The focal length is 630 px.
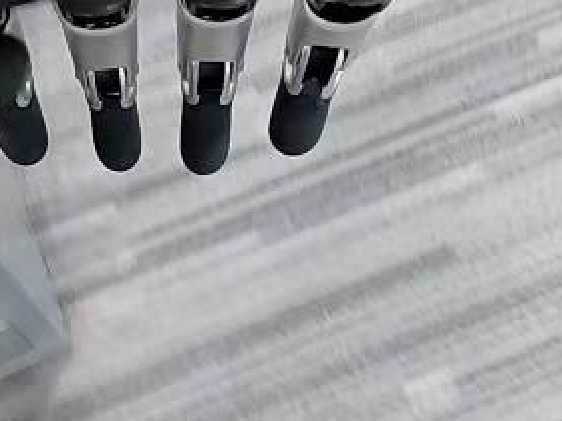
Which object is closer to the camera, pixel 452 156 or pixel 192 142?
pixel 192 142

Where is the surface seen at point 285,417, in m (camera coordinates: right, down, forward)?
(0.005, 0.193, 0.589)

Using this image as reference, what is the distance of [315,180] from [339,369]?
220 millimetres

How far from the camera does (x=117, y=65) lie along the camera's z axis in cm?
16.2

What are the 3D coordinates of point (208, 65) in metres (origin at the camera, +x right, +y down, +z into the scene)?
(-0.020, -0.037, 0.173)

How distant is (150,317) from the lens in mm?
634

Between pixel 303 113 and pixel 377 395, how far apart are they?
0.485 m

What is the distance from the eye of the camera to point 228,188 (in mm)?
723

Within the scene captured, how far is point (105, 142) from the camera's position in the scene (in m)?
0.192

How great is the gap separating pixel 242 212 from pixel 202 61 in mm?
540

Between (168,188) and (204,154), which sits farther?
(168,188)

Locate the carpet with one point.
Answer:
(508,367)

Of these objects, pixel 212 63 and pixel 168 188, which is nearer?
pixel 212 63

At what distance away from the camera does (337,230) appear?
0.706 meters

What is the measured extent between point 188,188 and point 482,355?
0.345 meters

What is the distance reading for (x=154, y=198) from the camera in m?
0.709

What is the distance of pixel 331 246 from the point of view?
69.4 cm

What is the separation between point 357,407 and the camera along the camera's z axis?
602 mm
